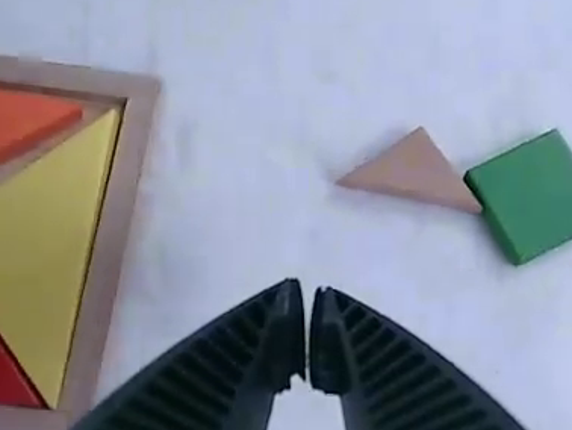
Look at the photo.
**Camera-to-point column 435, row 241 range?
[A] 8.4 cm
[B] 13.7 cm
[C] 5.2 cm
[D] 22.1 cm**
[D]

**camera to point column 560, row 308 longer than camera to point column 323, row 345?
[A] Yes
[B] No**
[A]

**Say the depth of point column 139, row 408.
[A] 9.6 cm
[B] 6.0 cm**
[A]

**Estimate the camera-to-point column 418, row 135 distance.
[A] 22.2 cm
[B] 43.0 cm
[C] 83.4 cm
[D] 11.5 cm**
[A]

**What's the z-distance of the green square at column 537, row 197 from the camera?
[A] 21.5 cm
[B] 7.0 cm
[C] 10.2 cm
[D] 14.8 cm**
[A]

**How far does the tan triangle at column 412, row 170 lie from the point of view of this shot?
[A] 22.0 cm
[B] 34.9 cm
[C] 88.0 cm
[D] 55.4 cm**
[A]

